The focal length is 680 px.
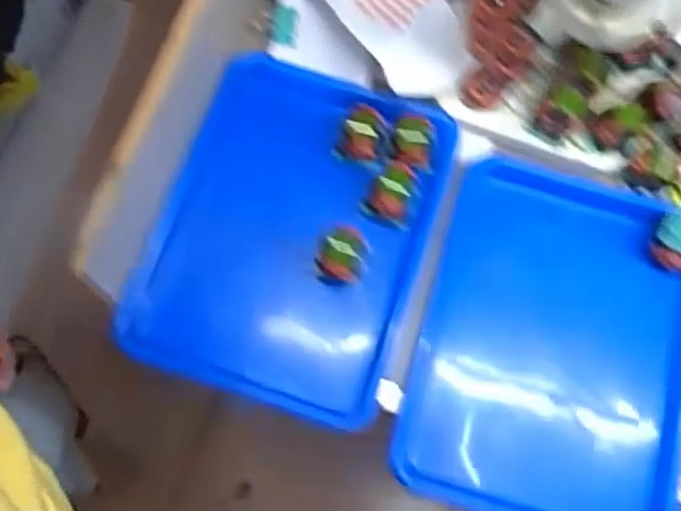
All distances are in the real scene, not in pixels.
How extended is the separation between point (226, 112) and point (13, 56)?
3.220 ft

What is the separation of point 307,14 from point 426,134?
0.645ft

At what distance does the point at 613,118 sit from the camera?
641mm

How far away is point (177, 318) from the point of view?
632 millimetres

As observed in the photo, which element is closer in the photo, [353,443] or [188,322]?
[188,322]

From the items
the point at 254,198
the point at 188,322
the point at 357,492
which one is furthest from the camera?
the point at 357,492

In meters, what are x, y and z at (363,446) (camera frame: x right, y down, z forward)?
(0.047, 0.392, 1.389)

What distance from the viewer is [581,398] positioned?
2.327ft

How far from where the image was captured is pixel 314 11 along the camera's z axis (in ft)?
2.39

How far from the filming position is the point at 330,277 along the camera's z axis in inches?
26.10

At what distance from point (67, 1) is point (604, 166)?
1.28 metres

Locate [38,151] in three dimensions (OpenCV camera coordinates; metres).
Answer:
(-0.645, -0.222, 1.445)

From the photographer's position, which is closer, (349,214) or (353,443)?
(349,214)

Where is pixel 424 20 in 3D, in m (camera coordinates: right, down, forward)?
(0.086, -0.241, 0.693)

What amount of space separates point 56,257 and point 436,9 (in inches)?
41.57

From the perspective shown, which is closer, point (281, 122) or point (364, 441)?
point (281, 122)

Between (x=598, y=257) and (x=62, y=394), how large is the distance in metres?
1.08

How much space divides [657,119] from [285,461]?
38.38 inches

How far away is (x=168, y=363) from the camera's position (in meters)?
0.60

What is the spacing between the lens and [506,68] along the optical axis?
0.66 metres

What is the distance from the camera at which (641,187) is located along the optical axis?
695 mm

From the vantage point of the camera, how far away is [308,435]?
55.00 inches

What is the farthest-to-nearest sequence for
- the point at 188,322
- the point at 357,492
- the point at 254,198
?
the point at 357,492
the point at 254,198
the point at 188,322
